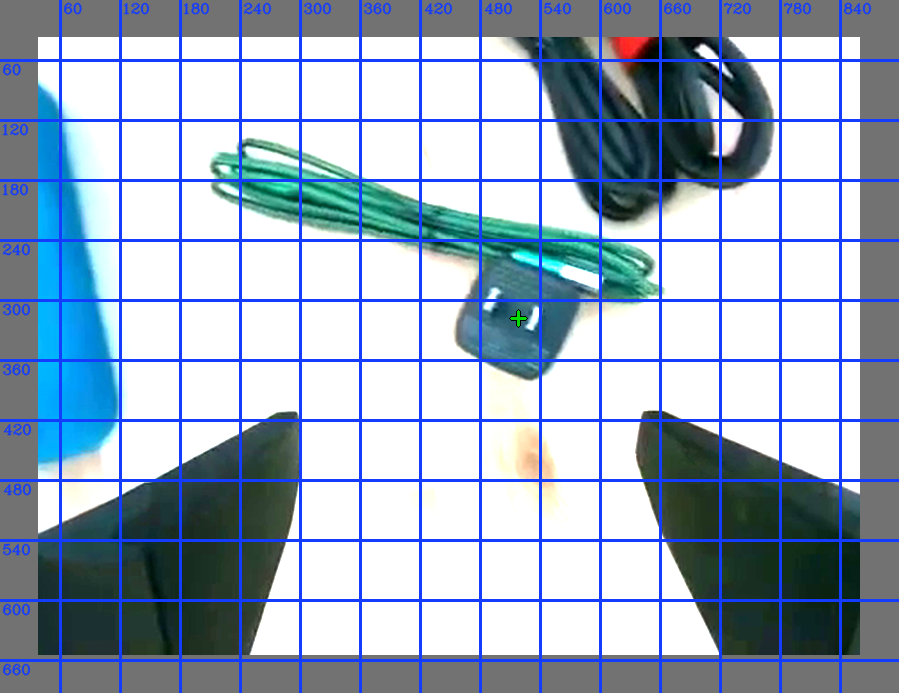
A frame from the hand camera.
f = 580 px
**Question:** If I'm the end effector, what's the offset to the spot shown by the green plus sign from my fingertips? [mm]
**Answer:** Move 18 mm right, 1 mm up and 69 mm forward.

